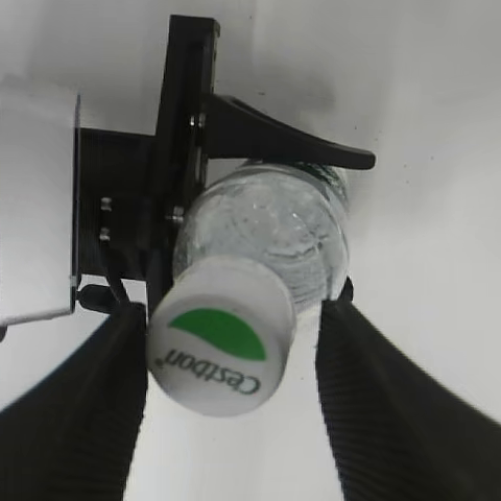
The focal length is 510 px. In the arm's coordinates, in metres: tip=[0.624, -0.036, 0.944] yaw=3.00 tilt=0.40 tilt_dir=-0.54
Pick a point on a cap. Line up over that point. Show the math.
Cap: pixel (218, 351)
Going straight down, the gripper lands at: (234, 338)
Error right in the image ≈ 0.004 m
Error up in the image ≈ 0.008 m, after correcting for the viewing angle (in raw pixels, the point is below the landing spot)
Image right, in the arm's axes = (cos(yaw), sin(yaw)) = (cos(3.00), sin(3.00)) = (-0.990, 0.141)
Image up, in the arm's axes = (-sin(yaw), cos(yaw)) = (-0.141, -0.990)
Move = error right × image right + error up × image up = 0.004 × (-0.990, 0.141) + 0.008 × (-0.141, -0.990) = (-0.005, -0.007) m
New position = tip + move = (0.624, -0.036) + (-0.005, -0.007) = (0.619, -0.043) m
Distance to move = √((-0.005)² + (-0.007)²) = 0.009 m
Lined up already (within 0.02 m)? 0.009 < 0.02, so yes
